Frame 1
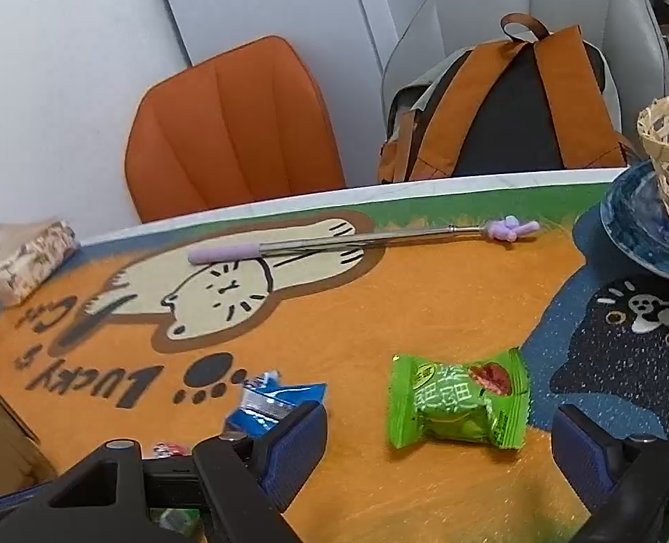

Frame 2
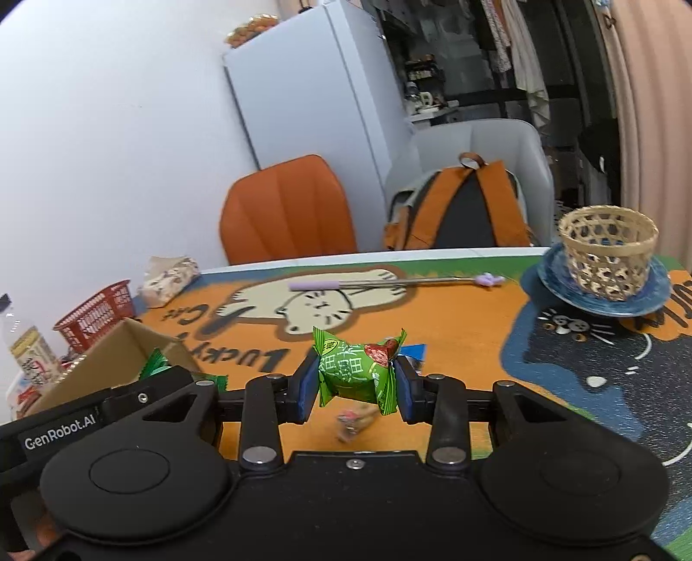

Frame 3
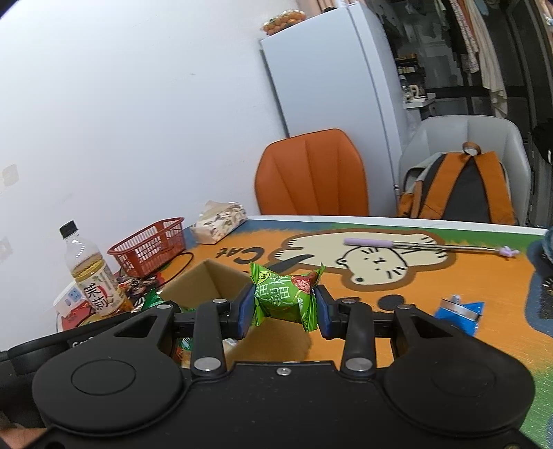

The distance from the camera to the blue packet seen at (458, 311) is 22.3 cm.
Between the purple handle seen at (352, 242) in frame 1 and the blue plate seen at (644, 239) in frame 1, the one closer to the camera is the blue plate.
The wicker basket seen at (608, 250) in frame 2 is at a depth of 21.8 cm.
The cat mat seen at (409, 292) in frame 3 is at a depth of 31.2 cm.
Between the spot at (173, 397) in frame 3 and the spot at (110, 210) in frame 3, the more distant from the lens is the spot at (110, 210) in frame 3.
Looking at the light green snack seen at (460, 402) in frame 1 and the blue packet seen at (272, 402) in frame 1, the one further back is the blue packet.
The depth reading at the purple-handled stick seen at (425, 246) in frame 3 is 37.9 cm.
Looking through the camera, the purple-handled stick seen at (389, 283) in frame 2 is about 43.1 cm away.
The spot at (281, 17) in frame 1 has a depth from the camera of 103.7 cm.
